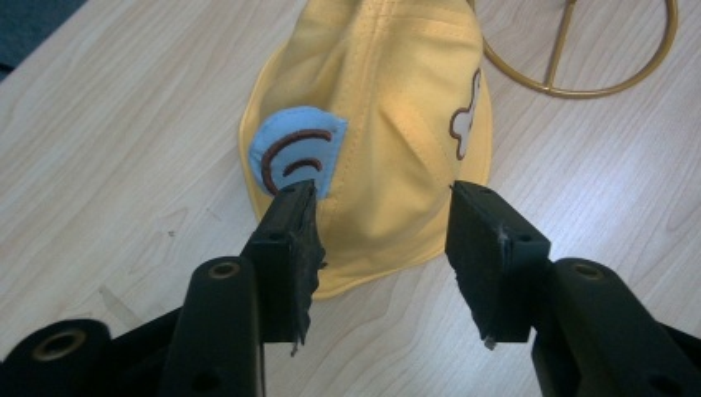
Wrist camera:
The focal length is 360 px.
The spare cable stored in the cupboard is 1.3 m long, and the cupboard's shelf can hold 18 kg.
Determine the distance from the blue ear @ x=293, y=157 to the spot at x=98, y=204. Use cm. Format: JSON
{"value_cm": 21.9}
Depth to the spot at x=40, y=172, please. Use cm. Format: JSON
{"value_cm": 28.3}
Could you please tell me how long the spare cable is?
1.3 m
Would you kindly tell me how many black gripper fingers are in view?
There are two black gripper fingers in view.
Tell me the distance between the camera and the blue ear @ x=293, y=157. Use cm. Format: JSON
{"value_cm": 14.2}
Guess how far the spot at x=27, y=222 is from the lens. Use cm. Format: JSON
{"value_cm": 27.6}
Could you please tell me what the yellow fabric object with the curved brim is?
It is a hat.
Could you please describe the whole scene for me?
A yellow fabric hat with a blue patch and brown stitched curves lies on a pale wood-grain surface. Two black gripper fingers reach in from the bottom of the photo, one on each side of the hat. Part of a gold-coloured curved frame is visible at the top right.
